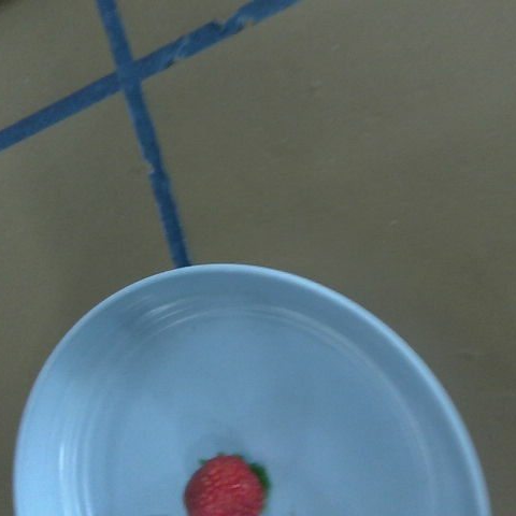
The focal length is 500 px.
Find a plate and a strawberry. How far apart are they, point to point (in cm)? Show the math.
Plate: at (204, 360), depth ~ 22.1 cm
Strawberry: at (228, 486), depth ~ 21.3 cm
Offset in the image plane ~ 5.3 cm
Depth offset = 22.1 - 21.3 = 0.8 cm
Distance = sqrt(offset in the image plane**2 + depth offset**2) = sqrt(5.3**2 + 0.8**2) = 5.4 cm
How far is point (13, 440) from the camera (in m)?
0.259
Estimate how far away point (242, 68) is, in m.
0.220
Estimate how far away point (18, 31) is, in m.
0.253
